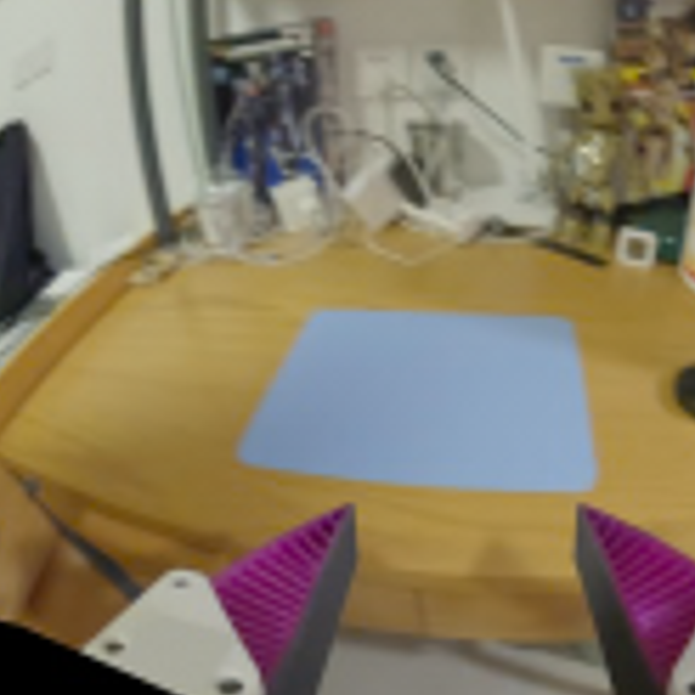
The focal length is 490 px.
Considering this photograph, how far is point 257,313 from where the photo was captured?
21.41 inches

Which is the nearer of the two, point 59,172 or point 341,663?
point 341,663

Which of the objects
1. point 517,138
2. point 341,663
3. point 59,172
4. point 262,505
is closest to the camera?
point 262,505

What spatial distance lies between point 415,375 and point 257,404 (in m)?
0.14

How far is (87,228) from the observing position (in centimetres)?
105.3

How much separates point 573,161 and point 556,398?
403mm

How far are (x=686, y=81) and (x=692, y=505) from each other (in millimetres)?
568

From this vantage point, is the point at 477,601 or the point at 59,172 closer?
the point at 477,601

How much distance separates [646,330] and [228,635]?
1.513ft

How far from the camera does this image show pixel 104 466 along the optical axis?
38.4 cm

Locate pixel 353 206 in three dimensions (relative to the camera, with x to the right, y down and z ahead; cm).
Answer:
(0.3, -18.6, 64.0)

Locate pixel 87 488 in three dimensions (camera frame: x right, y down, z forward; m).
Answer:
(-0.228, 0.119, 0.364)

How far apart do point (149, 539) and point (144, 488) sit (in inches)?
1.62

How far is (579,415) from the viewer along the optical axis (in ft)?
1.14

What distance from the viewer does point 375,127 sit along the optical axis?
733mm

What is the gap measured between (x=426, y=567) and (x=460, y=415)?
13.3 centimetres

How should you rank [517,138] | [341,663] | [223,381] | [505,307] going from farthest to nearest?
1. [341,663]
2. [517,138]
3. [505,307]
4. [223,381]

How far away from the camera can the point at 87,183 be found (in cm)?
98.1

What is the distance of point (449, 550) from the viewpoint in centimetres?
27.9

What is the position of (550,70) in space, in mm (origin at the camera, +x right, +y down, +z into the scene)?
(262, -383, 560)

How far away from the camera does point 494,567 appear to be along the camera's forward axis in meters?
0.26

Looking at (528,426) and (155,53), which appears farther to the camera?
(155,53)

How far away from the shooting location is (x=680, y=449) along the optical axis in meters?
0.30
